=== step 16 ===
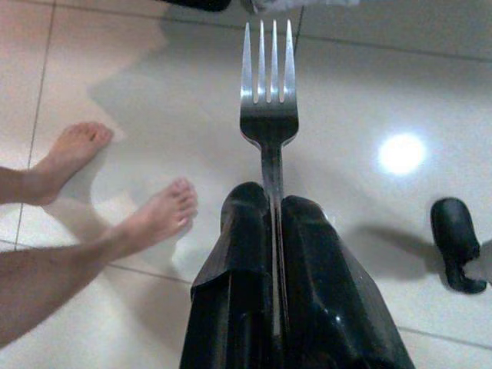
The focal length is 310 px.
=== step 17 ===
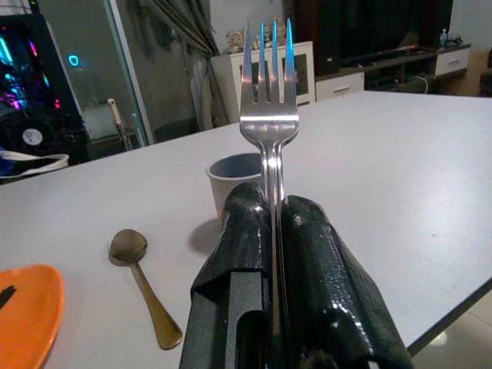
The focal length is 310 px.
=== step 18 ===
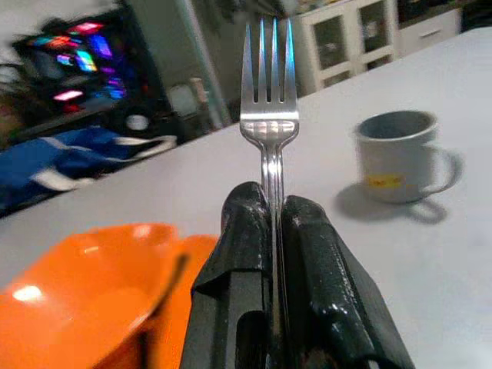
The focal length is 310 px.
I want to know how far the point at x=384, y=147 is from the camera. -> 32.0 cm
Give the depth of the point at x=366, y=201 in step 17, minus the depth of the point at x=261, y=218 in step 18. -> 31.5 cm
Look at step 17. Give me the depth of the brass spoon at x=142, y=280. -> 31.4 cm
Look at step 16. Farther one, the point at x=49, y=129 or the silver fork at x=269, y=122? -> the point at x=49, y=129
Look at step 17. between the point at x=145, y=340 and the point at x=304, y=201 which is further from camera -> the point at x=145, y=340
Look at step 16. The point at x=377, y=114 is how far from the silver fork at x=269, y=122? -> 61.1 cm
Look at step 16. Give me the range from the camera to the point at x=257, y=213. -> 8.1 cm
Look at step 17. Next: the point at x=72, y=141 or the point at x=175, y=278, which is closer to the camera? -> the point at x=175, y=278
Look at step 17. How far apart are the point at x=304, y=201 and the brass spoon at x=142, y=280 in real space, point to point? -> 27.5 cm
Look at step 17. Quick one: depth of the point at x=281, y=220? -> 8.6 cm
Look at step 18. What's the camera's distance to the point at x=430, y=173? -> 31.9 cm
